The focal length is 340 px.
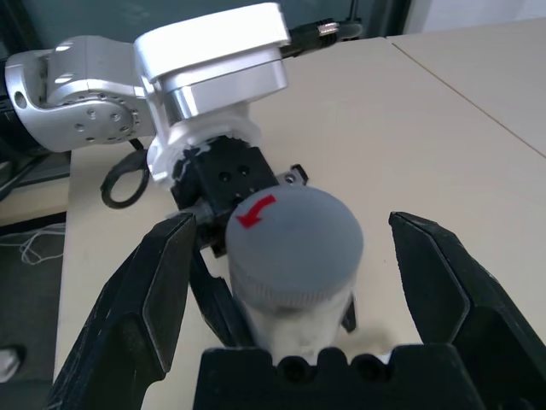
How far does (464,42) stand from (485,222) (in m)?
0.59

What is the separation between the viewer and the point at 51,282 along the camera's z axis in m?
1.09

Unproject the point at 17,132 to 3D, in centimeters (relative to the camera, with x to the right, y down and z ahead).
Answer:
(-15.4, -4.4, 20.5)

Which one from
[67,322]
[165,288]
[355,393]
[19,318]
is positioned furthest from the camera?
[19,318]

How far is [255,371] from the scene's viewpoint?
6.1 cm

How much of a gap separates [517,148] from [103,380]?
59.5 cm

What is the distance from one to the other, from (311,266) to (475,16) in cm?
175.4

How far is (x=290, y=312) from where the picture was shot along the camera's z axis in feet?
0.40

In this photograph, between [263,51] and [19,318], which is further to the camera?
[19,318]

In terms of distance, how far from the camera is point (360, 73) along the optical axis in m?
0.66

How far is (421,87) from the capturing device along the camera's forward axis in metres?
0.62

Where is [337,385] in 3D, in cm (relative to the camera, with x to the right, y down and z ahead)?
(1.2, 3.1, 5.7)

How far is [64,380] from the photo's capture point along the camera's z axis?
2.51 inches

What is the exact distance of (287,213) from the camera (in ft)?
0.46

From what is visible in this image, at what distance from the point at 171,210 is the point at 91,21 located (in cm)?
89.2

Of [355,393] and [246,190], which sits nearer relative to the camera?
[355,393]

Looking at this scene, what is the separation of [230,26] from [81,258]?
31.4 cm

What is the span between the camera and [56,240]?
119.5 cm

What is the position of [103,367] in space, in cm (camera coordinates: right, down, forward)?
(-3.4, 3.3, 6.8)

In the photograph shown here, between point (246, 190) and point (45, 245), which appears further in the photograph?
point (45, 245)

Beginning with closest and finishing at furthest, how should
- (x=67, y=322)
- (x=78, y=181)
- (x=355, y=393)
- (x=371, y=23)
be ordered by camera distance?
(x=355, y=393) → (x=67, y=322) → (x=78, y=181) → (x=371, y=23)

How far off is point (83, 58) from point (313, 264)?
0.582 feet

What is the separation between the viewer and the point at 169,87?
0.12 m
